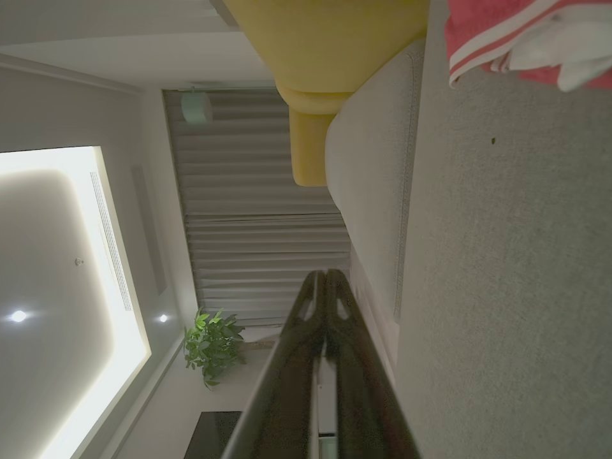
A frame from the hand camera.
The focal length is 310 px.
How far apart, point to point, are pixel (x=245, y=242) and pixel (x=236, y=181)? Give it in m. 0.8 metres
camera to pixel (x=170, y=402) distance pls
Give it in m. 3.1 metres
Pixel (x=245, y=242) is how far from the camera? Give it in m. 4.0 metres
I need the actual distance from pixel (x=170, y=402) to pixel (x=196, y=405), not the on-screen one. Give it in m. 0.3 metres
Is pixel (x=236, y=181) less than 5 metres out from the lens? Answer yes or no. yes
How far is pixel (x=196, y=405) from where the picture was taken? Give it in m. 3.0 metres
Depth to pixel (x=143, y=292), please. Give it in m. 3.5 metres
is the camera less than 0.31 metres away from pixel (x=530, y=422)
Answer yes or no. yes
